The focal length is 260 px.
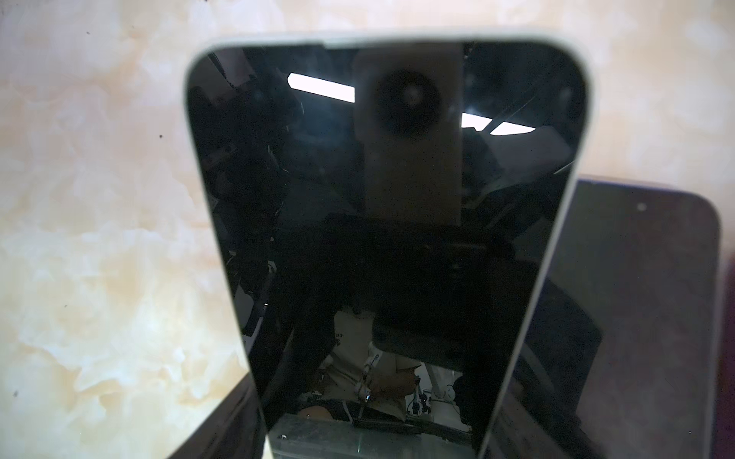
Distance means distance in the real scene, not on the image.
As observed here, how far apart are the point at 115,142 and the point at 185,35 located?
65 mm

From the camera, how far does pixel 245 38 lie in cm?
13.5

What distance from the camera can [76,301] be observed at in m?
0.13

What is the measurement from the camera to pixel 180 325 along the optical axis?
12.4 centimetres

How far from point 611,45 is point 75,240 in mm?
276

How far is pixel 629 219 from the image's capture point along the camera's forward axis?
102 millimetres

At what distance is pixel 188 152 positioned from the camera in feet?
0.44

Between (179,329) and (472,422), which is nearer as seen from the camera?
(472,422)

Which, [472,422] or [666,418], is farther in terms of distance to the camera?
[666,418]

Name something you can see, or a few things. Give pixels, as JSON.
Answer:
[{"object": "held phone", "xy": [382, 222]}]

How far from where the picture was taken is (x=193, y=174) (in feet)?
0.43

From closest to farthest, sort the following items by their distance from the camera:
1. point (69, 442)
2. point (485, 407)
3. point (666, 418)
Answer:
1. point (485, 407)
2. point (666, 418)
3. point (69, 442)

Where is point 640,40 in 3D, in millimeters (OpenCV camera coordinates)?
(125, -81, 117)

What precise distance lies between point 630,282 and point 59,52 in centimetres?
30.1

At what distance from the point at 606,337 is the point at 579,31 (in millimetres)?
128

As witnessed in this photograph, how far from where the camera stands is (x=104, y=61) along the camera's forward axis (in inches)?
5.57

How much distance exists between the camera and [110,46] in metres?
0.14

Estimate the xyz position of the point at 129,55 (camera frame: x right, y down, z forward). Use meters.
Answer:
(-0.128, -0.089, 0.140)
